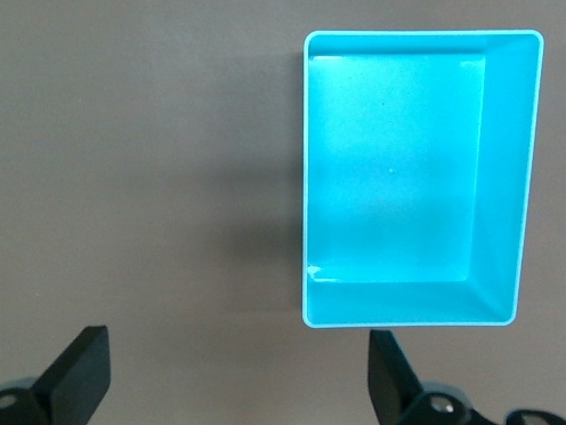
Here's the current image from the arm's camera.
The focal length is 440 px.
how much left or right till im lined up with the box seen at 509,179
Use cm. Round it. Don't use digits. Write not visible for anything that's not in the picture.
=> right: twenty-eight centimetres
